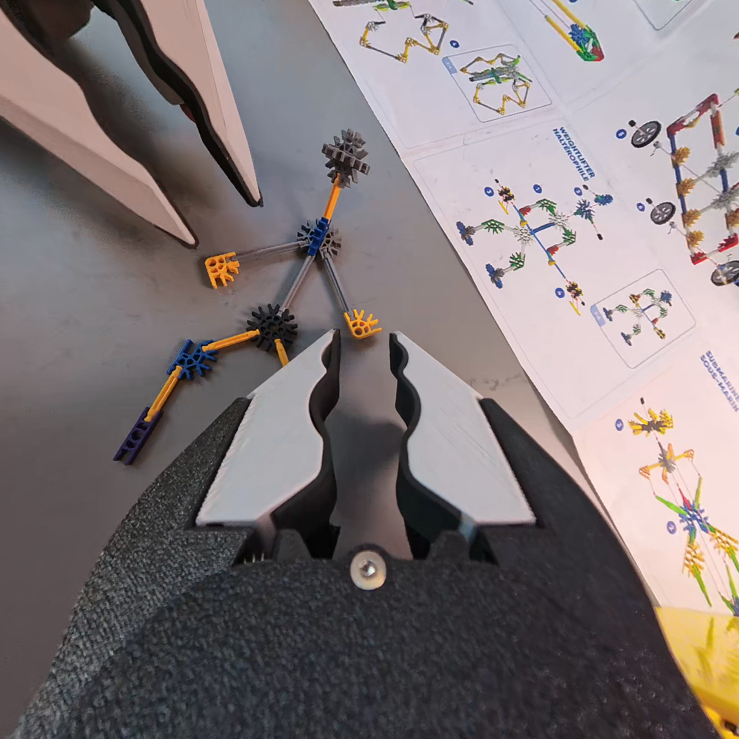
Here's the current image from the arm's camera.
[request] the point at (405, 112) further than 30 centimeters from cam
[reply] No
[request] Note to self: check how much farther the point at (323, 351) is from the camera than the point at (479, 464). (Unit: cm) Roughly is fine. Leave out the unit.
[reply] 4
[request] Looking at this photo, is the point at (379, 393) or the point at (477, 191) farther from where the picture was taken?
[reply] point at (477, 191)
[request] What's the depth of the point at (365, 300) in this frame, in cm? Roughly is fine. Leave out the unit.
[reply] 17
[request] What's the range from the camera to the point at (612, 220), in cm? Roughly is fine. Leave out the unit.
[reply] 22
[request] The point at (323, 351) from the point at (612, 220), distance, in cm? Roughly is fine. Leave out the unit.
[reply] 23
[request] Using depth, how far is the point at (477, 191) from the point at (479, 464), in cm? Roughly is fine. Leave out the unit.
[reply] 19
